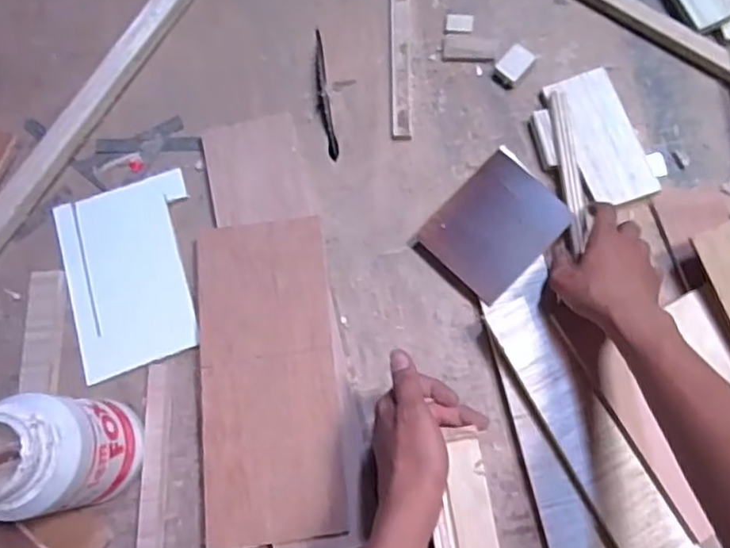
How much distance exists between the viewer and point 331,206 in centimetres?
68.0

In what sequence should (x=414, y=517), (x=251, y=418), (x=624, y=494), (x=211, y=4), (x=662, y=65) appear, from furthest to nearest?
(x=211, y=4), (x=662, y=65), (x=251, y=418), (x=624, y=494), (x=414, y=517)

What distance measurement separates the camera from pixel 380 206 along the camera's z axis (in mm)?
677

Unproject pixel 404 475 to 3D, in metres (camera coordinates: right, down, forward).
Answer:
(0.029, 0.145, 0.445)

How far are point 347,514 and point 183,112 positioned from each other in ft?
1.575

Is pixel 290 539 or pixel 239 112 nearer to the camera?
pixel 290 539

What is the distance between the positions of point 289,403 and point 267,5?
0.473 meters

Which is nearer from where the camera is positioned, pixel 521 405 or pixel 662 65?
pixel 521 405

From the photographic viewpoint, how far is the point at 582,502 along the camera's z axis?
0.556 metres

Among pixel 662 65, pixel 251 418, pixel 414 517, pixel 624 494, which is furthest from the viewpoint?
pixel 662 65

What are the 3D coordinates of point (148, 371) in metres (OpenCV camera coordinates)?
(-0.218, 0.099, 0.650)

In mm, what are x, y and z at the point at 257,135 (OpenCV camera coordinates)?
(-119, -155, 693)

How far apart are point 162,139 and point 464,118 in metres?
0.349

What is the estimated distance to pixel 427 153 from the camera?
27.00 inches

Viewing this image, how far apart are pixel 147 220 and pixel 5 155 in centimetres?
18.5

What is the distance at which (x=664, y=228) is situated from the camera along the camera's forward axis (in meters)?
0.623

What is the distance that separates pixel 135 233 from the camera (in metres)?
0.692

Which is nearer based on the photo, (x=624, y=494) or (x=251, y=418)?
(x=624, y=494)

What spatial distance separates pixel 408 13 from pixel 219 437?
522mm

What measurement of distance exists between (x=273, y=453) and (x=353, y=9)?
518mm

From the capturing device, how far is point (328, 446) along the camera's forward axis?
597mm

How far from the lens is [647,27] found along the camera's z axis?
68.4 centimetres

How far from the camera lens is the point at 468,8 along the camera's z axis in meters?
0.728
